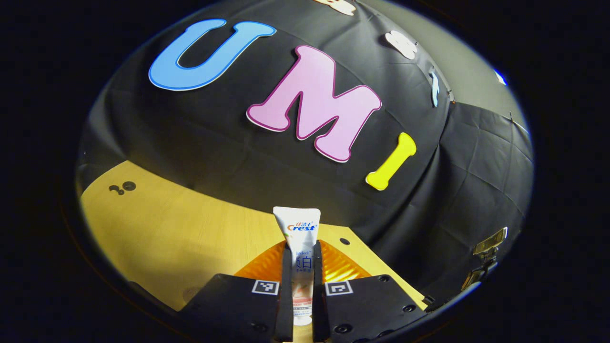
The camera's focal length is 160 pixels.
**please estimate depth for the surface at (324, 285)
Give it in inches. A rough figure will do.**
Around 3 inches.

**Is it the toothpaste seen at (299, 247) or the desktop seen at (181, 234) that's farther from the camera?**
The desktop is more distant.

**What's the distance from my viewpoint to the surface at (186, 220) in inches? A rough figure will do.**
12 inches or so.

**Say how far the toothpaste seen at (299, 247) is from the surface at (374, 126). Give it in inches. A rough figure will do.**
That's roughly 20 inches.

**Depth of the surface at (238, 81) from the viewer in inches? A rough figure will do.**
The depth is 12 inches.

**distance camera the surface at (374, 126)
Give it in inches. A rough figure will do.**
The camera is 18 inches from the surface at (374, 126).

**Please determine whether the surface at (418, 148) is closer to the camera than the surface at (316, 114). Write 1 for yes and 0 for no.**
0

